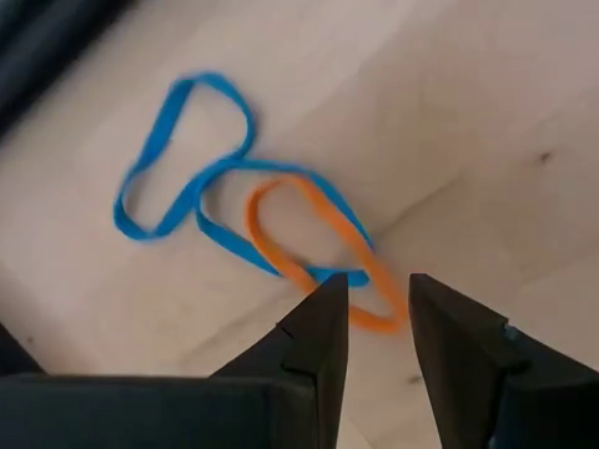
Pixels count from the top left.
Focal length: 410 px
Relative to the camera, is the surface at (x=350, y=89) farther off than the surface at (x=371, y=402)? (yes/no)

no

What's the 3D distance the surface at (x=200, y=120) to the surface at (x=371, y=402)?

Roughly 12.7 centimetres.

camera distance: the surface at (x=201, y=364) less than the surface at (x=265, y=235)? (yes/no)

no

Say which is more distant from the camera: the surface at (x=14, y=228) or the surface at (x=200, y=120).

The surface at (x=14, y=228) is further.

